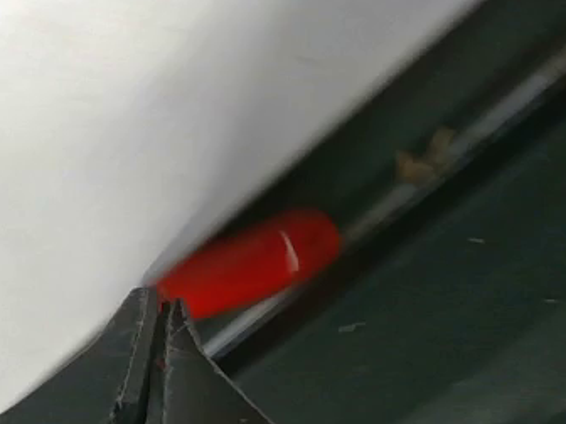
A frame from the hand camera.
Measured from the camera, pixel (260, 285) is 14.3 centimetres away.
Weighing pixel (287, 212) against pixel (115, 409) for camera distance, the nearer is pixel (115, 409).
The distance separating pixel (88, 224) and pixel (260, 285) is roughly 3.9 centimetres.
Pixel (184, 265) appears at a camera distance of 14.3 centimetres.
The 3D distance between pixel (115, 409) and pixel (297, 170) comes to 6.8 centimetres.
